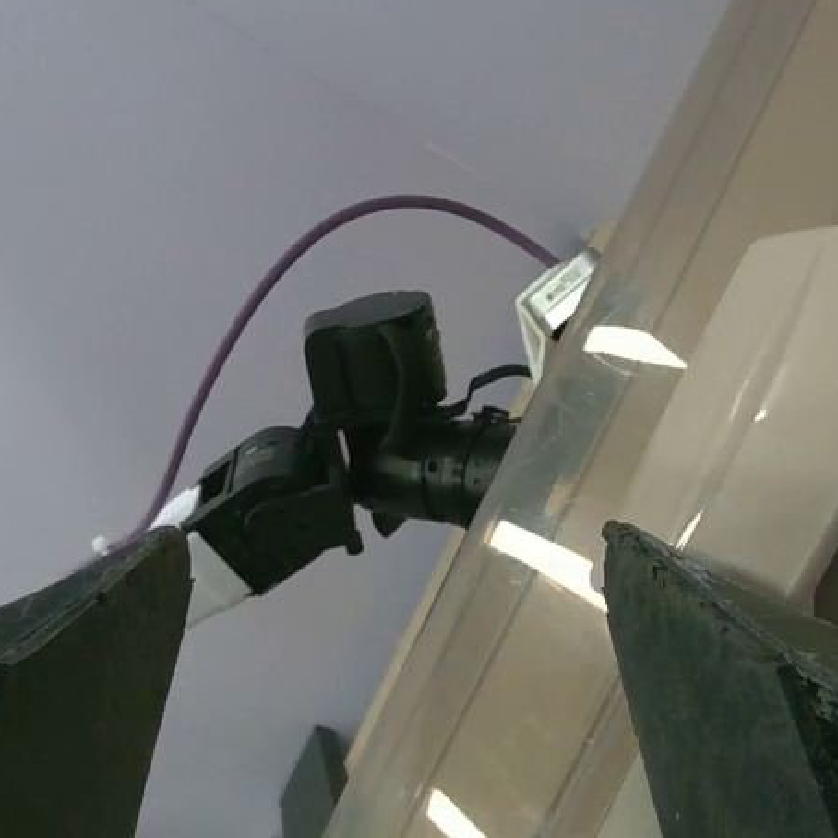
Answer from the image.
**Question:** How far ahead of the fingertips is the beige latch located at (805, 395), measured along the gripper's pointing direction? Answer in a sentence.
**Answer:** Only counting the approach direction, the beige latch located at (805, 395) is forward of the fingertip plane by 1.0 inches.

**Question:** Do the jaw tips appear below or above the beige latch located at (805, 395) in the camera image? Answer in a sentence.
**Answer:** The jaw tips appear below the beige latch located at (805, 395) in the camera image.

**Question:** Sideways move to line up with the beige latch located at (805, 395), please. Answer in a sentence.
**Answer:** The left/right displacement of the beige latch located at (805, 395) relative to the tool tip is 3.4 inches to the right.

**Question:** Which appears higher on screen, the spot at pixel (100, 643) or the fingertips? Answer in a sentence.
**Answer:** The fingertips are higher in the picture.

